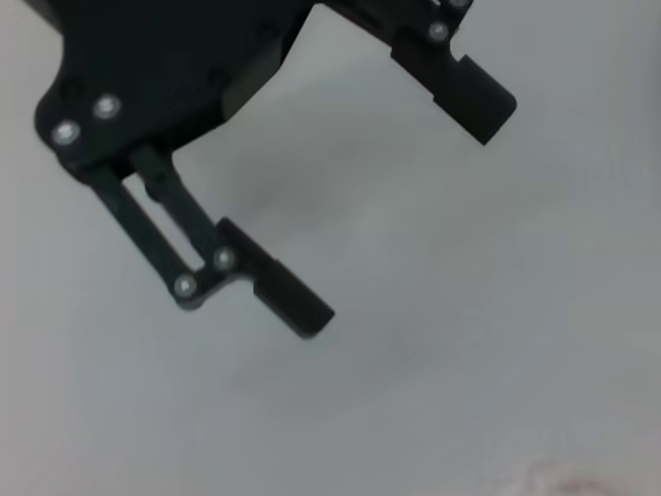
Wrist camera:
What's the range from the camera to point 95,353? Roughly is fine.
12 in

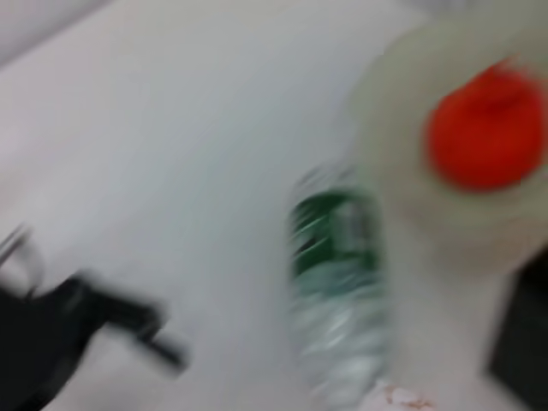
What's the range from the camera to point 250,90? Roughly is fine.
19 in

